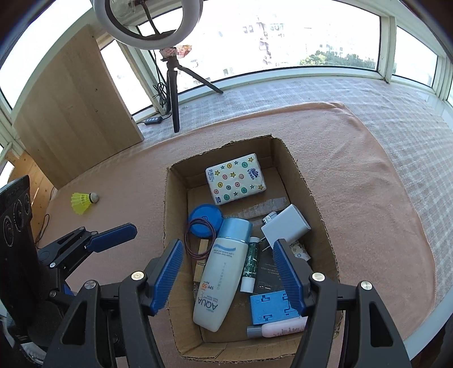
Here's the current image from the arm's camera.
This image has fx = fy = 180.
[request] To slide the yellow shuttlecock until it touches the green tube, which way, right or left, must the yellow shuttlecock be pushed as seen in the image?
[reply] right
[request] Suppose the small pink bottle at [280, 330] gets towed away from the yellow shuttlecock. Which side of the small pink bottle at [280, 330] is at the back, right or left?
[reply] left
[request] If a depth map placed the yellow shuttlecock at the distance where the clothespin really is, would the mapped distance for the yellow shuttlecock be too high or too low?
[reply] too low
[request] When the blue lid and the white charger are slid together sideways, which edge of the blue lid makes contact, right or left?
[reply] right
